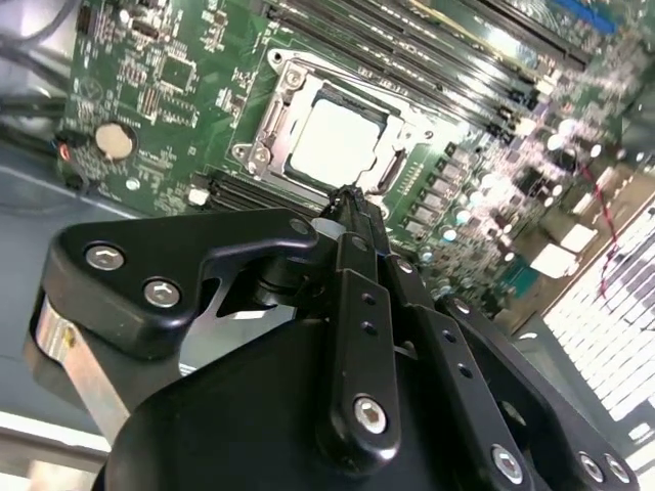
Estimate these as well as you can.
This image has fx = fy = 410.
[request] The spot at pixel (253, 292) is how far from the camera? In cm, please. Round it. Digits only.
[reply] 11
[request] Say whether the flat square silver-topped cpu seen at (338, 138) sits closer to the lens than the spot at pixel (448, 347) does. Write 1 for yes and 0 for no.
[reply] 0
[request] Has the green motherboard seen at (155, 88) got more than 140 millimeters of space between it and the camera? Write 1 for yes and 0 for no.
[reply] 1
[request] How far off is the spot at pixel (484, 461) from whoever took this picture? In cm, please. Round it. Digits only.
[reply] 6
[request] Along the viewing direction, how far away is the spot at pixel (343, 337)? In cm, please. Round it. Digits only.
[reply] 8
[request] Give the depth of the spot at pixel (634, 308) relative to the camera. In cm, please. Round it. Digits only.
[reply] 21
